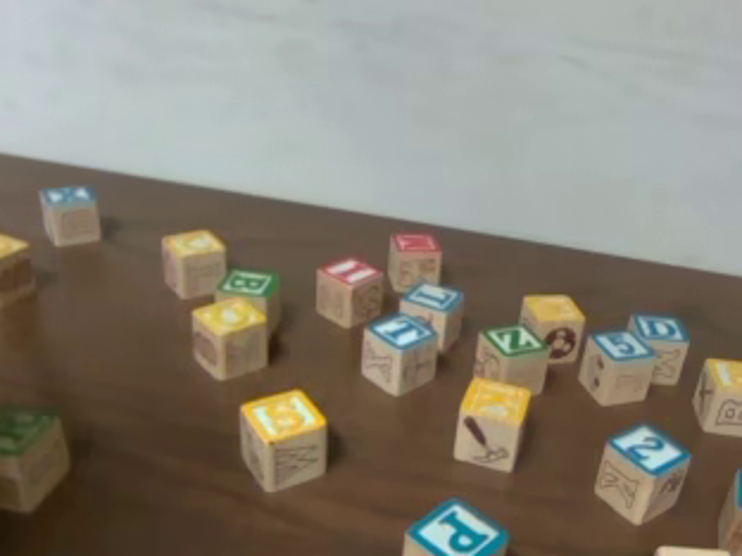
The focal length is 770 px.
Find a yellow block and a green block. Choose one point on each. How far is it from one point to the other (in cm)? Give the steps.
Yellow block: at (281, 417), depth: about 34.6 cm
Green block: at (8, 431), depth: about 31.4 cm
Difference in the image plane: about 10.5 cm
Depth difference = 34.6 - 31.4 = 3.2 cm
Straight-line distance = sqrt(difference in the image plane^2 + depth difference^2) = sqrt(10.5^2 + 3.2^2) = 11.0 cm
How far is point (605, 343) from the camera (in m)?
0.437
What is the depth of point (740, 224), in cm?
60.0
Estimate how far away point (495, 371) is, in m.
0.422
